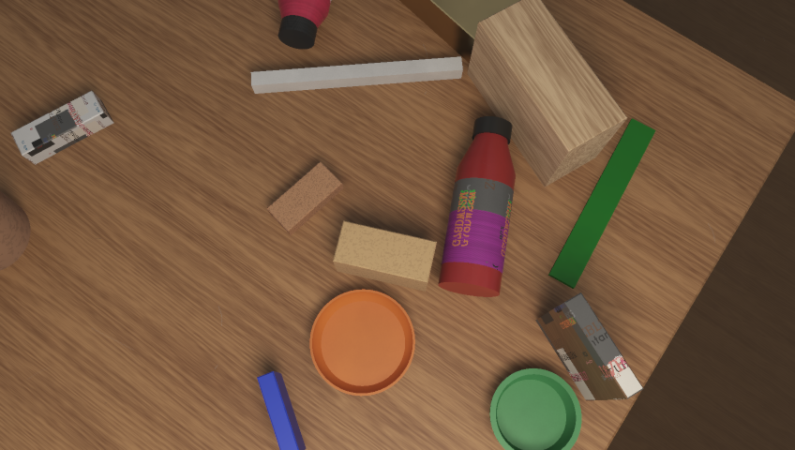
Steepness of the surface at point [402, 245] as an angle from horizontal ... 0°
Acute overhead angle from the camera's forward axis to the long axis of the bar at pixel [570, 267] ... 29°
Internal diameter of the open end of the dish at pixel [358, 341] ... 7 cm
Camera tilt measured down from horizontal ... 75°
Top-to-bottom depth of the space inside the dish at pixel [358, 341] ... 1 cm
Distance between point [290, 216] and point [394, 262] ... 9 cm
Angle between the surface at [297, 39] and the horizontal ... 90°
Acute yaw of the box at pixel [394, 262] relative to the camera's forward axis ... 78°
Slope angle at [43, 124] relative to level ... 0°
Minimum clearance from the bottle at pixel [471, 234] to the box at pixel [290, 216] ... 9 cm
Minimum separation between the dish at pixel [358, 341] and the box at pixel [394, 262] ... 1 cm
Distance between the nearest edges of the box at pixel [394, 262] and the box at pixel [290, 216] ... 3 cm
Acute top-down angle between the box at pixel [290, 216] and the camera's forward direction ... 45°
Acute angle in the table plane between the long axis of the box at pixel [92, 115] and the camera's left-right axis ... 32°
